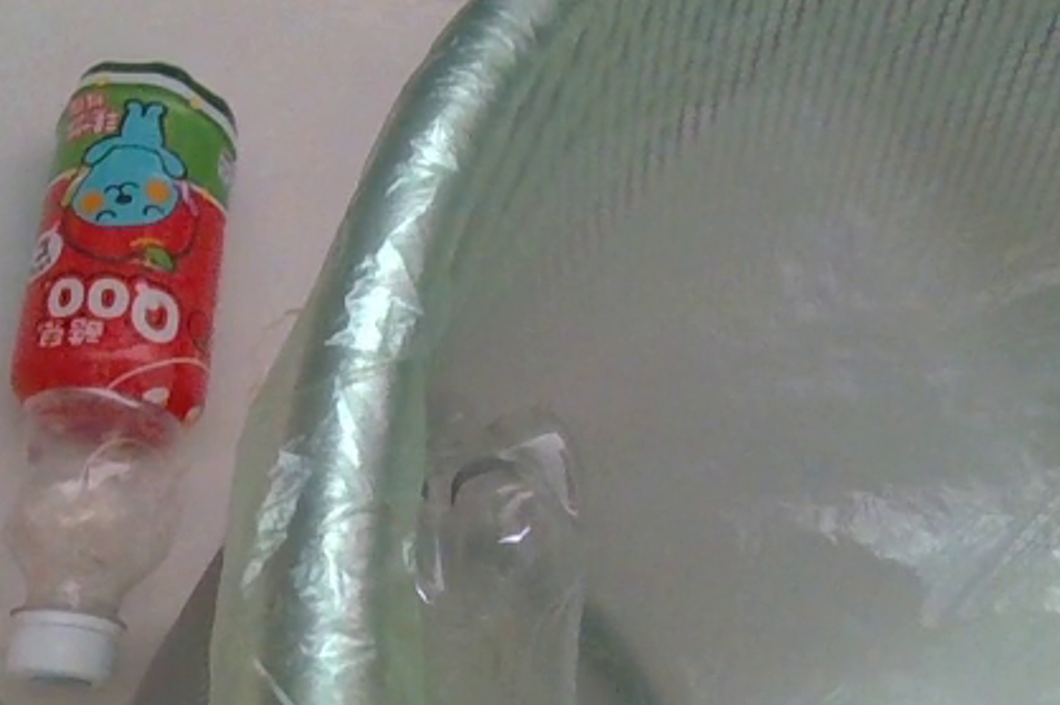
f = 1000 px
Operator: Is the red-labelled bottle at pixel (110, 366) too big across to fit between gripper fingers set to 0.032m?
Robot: Yes.
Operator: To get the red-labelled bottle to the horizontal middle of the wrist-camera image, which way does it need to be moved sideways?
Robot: Right.
